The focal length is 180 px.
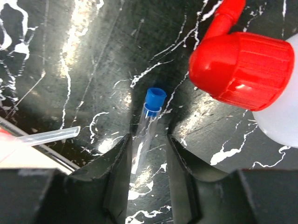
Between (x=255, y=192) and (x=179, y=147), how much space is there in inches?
3.02

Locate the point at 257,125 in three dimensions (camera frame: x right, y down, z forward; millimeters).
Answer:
(82, 9, 139)

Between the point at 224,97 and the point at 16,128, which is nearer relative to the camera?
the point at 224,97

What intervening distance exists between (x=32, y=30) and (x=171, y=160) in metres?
0.12

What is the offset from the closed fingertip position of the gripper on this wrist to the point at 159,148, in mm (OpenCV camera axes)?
(9, 11, 13)

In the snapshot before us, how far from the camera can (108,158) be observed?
9.4cm

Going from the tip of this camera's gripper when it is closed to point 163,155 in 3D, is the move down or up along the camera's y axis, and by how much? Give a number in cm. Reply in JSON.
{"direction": "down", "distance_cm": 1.9}

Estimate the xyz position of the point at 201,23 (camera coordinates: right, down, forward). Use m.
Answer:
(0.029, -0.052, 0.104)

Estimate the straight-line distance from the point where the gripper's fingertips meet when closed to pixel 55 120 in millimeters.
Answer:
81

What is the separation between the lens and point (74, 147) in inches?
6.75

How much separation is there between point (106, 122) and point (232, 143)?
10.7 cm

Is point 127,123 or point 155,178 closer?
point 127,123

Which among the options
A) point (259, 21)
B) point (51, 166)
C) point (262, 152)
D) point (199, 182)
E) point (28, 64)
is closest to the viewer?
point (199, 182)

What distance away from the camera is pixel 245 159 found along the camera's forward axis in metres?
0.16

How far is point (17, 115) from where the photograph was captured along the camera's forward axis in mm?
155

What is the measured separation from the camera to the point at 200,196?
51 millimetres

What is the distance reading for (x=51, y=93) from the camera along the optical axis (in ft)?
0.46

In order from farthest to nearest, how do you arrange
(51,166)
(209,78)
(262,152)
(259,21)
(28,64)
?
(51,166)
(262,152)
(28,64)
(259,21)
(209,78)

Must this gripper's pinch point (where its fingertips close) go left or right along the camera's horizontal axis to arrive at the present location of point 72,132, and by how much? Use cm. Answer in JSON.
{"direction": "left", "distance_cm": 6.1}

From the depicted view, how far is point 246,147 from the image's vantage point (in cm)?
15.2

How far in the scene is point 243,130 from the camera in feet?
0.47

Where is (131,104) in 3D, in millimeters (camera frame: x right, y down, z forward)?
(-14, -7, 139)

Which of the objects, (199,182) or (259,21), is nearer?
(199,182)

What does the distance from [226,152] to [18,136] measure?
172mm

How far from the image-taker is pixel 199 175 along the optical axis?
0.07m

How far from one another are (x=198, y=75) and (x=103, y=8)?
69mm

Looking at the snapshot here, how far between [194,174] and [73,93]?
0.11m
